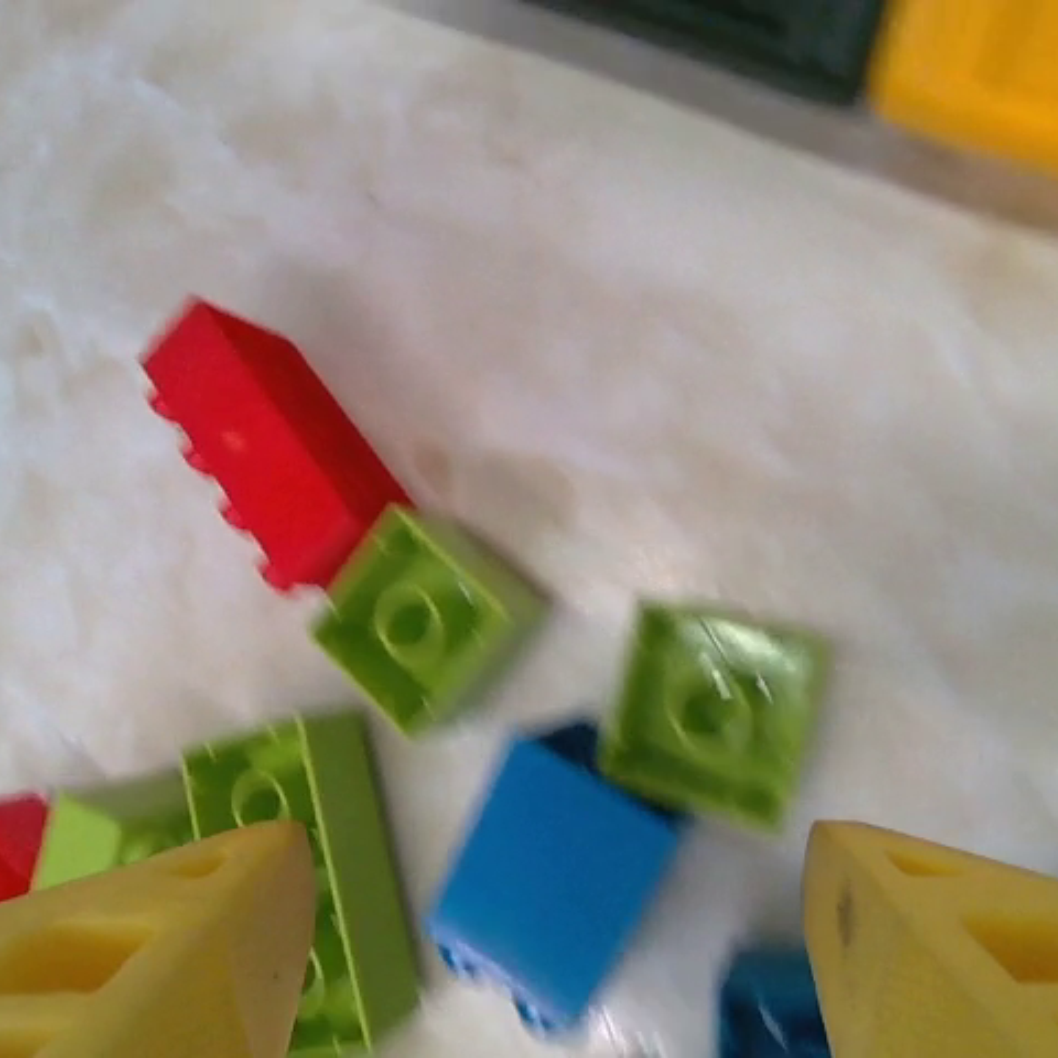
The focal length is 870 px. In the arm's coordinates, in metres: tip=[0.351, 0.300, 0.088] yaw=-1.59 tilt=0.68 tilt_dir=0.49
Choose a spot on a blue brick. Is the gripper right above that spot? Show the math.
Blue brick: at (554, 871)
Going straight down, the gripper lands at: (671, 795)
Gap right in the picture ~ -0.018 m
Gap up in the picture ~ -0.011 m
Picture right, in the arm's axes = (cos(yaw), sin(yaw)) = (cos(-1.59), sin(-1.59)) = (-0.019, -1.000)
Picture up, in the arm's axes = (-sin(yaw), cos(yaw)) = (1.000, -0.019)
Move = gap right * picture right + gap up * picture up = -0.018 * (-0.019, -1.000) + (-0.011) * (1.000, -0.019) = (-0.011, 0.018) m
Target = tip + move = (0.351, 0.300) + (-0.011, 0.018) = (0.340, 0.318) m
Distance to move = sqrt((-0.011)**2 + 0.018**2) = 0.021 m
Lined up (within 0.02 m)? 0.021 >= 0.02, so no
